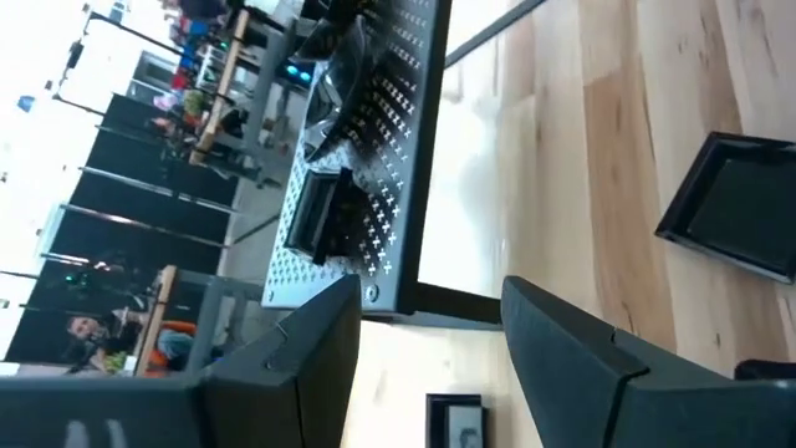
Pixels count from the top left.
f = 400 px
The along-axis distance from the fingertips to the small square dish at (454, 417) works out to 152 mm.
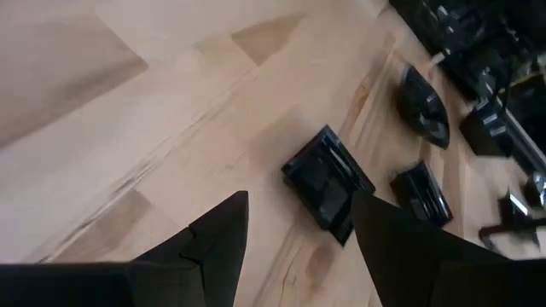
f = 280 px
The along-axis distance from the fingertips to the square plate at (327, 181) works out to 70 mm.
